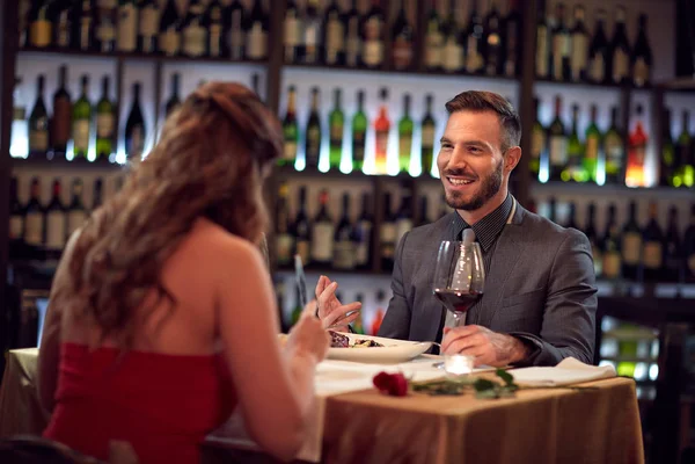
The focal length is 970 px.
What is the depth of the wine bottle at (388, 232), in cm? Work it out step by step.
Edge pixels: (387, 192), (387, 272)
True size ~ 34.3 cm
Size in the image = 272 - 192 = 80 px
Depth = focal length * true size / size in the image = 970 * 34.3 / 80 = 415.9 cm
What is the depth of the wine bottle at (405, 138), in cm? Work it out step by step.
Edge pixels: (408, 93), (402, 172)
True size ~ 35.0 cm
Size in the image = sqrt((408 - 402)**2 + (172 - 93)**2) = 79 px
Depth = focal length * true size / size in the image = 970 * 35.0 / 79 = 429.7 cm
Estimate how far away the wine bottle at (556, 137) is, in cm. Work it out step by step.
Edge pixels: (556, 96), (559, 180)
True size ~ 37.0 cm
Size in the image = sqrt((559 - 556)**2 + (180 - 96)**2) = 84 px
Depth = focal length * true size / size in the image = 970 * 37.0 / 84 = 427.3 cm
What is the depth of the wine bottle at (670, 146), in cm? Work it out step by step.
Edge pixels: (669, 108), (668, 186)
True size ~ 35.8 cm
Size in the image = sqrt((669 - 668)**2 + (186 - 108)**2) = 78 px
Depth = focal length * true size / size in the image = 970 * 35.8 / 78 = 445.2 cm
